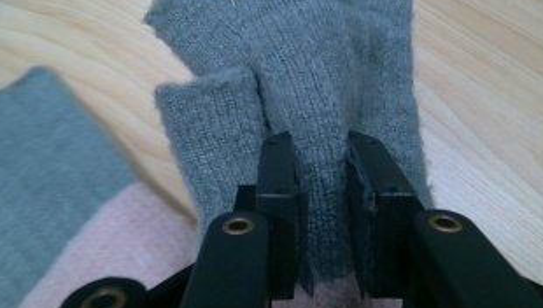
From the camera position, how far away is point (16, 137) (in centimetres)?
21.4

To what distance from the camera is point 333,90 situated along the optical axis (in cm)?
10.4

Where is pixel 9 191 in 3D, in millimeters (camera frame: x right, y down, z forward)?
(-139, 20, 209)

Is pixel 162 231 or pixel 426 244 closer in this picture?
pixel 426 244

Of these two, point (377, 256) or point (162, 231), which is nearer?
point (377, 256)

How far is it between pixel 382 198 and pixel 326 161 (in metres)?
0.03

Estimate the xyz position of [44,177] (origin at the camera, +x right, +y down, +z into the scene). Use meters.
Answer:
(-0.121, 0.012, 0.208)

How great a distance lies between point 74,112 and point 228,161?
14.1 centimetres

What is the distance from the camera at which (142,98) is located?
223 millimetres

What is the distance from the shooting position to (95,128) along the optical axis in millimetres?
210

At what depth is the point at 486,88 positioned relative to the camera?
21.4 centimetres

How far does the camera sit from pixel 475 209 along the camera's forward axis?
0.19 meters

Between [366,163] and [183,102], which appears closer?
[366,163]

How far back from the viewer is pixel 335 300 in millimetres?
102

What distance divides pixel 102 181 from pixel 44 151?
0.123ft

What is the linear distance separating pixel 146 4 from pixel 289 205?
8.57 inches

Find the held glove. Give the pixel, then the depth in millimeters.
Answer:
(302, 69), 107 millimeters

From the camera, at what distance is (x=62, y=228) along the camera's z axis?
201 mm
